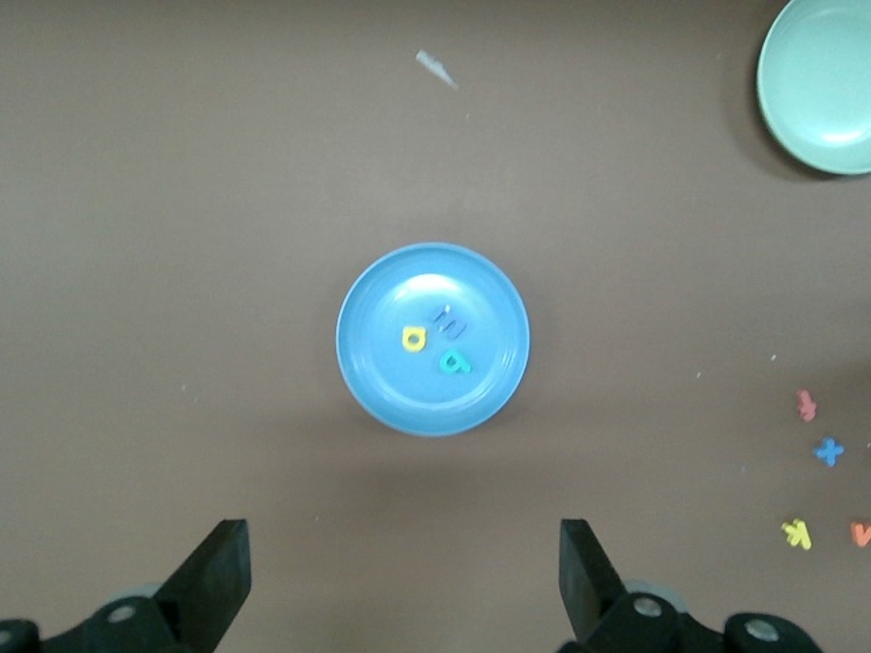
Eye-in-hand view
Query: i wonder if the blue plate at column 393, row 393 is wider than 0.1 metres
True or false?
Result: True.
